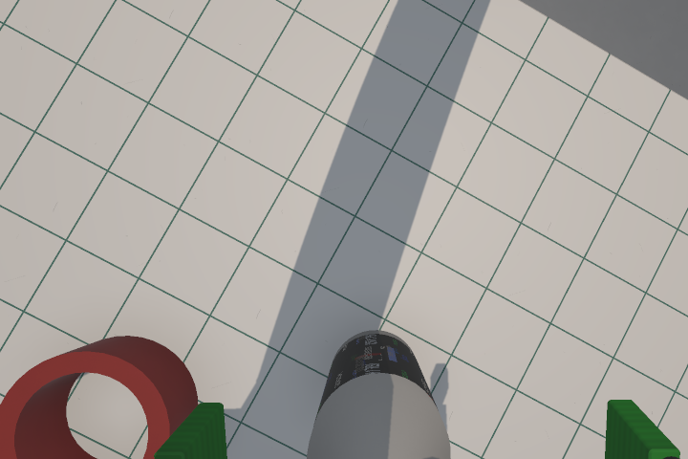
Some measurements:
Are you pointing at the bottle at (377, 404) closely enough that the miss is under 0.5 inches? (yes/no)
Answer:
no
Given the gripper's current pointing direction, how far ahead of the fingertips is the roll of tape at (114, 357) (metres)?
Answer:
around 0.145 metres
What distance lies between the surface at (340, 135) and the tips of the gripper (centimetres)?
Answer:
around 25.4 centimetres
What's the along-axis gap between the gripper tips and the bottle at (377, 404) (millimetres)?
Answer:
around 65 millimetres
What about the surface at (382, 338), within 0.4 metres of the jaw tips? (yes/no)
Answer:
yes
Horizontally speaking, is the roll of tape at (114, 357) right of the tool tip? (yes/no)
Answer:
no
